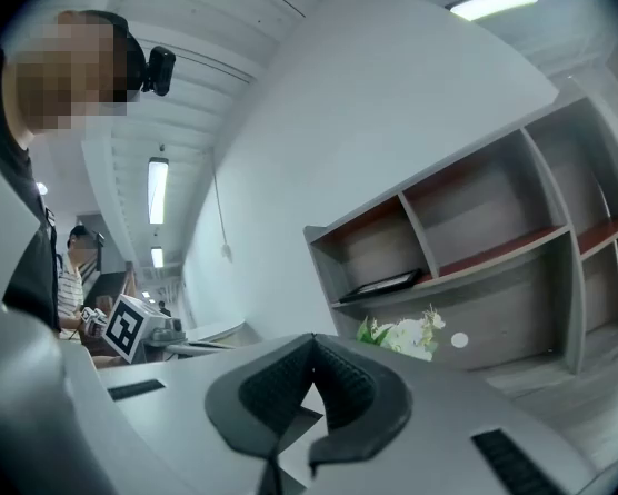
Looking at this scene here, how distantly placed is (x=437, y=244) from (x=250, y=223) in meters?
1.01

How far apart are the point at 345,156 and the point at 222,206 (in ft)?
4.01

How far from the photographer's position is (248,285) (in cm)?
115.5

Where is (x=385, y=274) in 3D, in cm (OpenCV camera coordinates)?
(24.4, 8.5, 50.2)

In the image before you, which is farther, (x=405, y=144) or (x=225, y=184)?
(x=225, y=184)

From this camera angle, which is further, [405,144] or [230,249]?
[230,249]

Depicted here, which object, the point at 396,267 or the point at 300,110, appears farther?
the point at 300,110

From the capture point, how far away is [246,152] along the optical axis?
1.10 metres

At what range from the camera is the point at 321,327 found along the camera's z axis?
71.3cm

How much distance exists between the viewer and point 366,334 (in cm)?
24.6

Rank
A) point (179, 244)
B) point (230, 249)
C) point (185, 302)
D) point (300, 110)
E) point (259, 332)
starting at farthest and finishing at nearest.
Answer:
point (185, 302), point (179, 244), point (230, 249), point (259, 332), point (300, 110)

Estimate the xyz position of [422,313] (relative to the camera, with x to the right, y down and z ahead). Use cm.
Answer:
(34.0, 19.5, 41.9)

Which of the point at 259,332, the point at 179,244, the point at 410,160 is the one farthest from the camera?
the point at 179,244

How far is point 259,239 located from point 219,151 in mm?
1207

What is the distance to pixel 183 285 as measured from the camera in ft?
12.61

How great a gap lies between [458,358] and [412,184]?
522 millimetres

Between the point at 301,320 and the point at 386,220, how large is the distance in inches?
24.26

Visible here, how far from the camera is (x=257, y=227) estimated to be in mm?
1017

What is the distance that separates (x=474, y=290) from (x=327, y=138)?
74.1 cm

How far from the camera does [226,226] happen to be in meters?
1.37

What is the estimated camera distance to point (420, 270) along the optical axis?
1.360ft

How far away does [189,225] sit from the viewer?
8.415 feet

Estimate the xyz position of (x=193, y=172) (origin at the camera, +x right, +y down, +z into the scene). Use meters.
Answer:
(-1.488, -0.966, 1.862)
